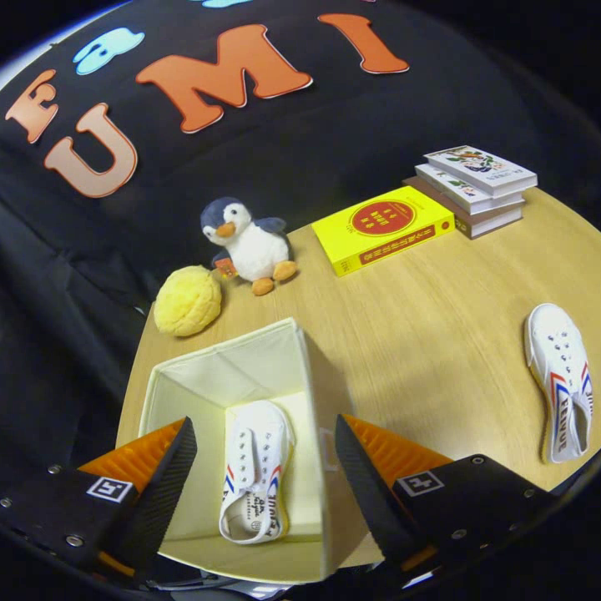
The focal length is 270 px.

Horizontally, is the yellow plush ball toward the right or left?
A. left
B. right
A
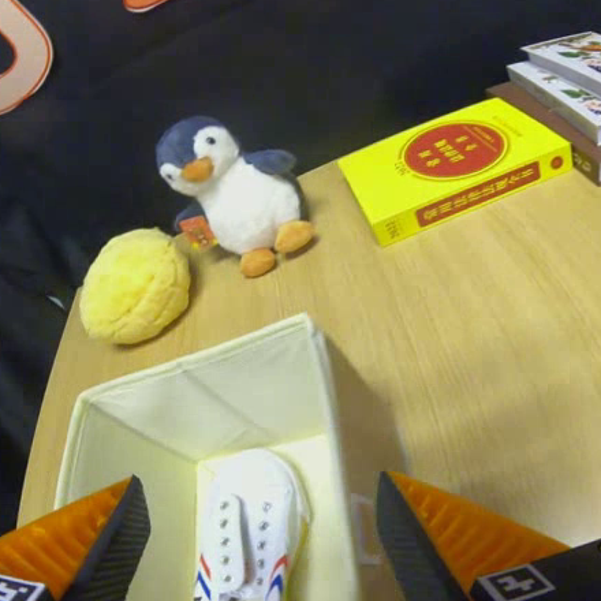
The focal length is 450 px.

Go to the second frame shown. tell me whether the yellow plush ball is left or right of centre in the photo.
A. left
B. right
A
